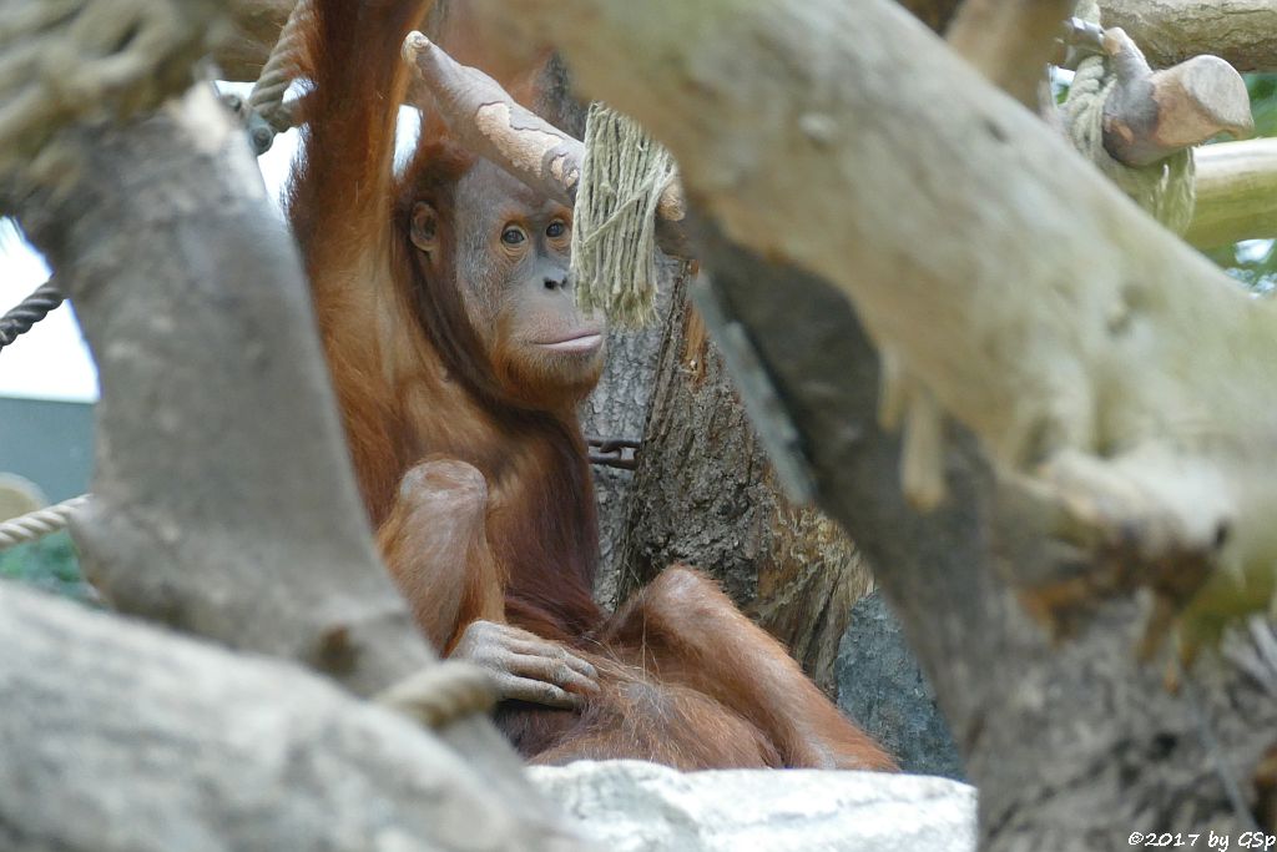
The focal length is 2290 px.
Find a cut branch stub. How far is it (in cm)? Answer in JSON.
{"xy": [509, 126], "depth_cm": 229.8}
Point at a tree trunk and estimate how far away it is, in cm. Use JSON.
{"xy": [223, 417], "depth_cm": 127.6}
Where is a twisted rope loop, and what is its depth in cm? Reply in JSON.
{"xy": [1132, 180], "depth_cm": 191.2}
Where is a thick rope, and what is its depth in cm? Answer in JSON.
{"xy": [619, 218], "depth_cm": 216.2}
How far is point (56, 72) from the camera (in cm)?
129.8
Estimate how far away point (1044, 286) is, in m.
1.25
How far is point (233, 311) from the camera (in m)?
1.28
